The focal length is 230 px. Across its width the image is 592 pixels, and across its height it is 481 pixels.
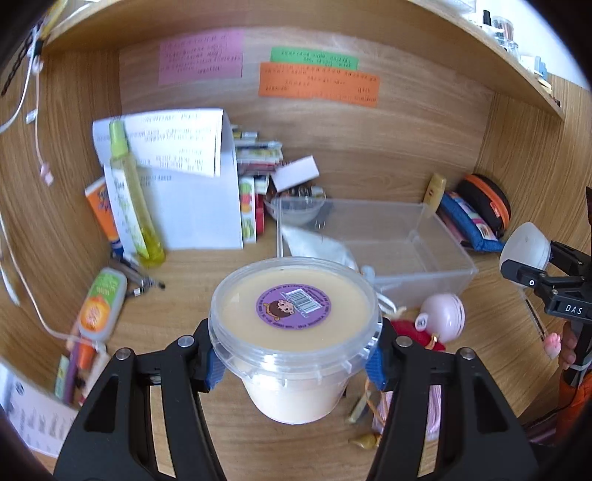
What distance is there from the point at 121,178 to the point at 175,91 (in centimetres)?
19.2

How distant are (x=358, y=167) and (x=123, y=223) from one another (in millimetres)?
428

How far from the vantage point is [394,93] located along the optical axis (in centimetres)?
32.5

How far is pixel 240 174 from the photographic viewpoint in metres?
0.291

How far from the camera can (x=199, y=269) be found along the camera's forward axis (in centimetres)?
30.4

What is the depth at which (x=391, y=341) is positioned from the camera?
0.079m

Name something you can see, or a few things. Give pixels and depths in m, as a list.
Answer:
- desk (222, 426): 0.150 m
- white cloth bag (318, 244): 0.242 m
- purple sticker (293, 306): 0.083 m

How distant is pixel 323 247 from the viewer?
240mm

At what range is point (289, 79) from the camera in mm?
304

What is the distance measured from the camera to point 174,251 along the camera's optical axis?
0.327 meters

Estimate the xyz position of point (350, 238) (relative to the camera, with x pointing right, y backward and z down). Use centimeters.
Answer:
(9.3, -37.6, -0.1)

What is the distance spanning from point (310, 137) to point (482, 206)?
1.252 ft

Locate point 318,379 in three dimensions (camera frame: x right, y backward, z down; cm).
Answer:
(0.7, -6.2, 4.4)

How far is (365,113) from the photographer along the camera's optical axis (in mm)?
352

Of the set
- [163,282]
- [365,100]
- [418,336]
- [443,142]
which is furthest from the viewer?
[443,142]

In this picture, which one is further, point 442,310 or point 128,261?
point 128,261

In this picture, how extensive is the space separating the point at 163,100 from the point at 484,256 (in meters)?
0.693

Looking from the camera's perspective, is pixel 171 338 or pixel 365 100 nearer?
pixel 171 338
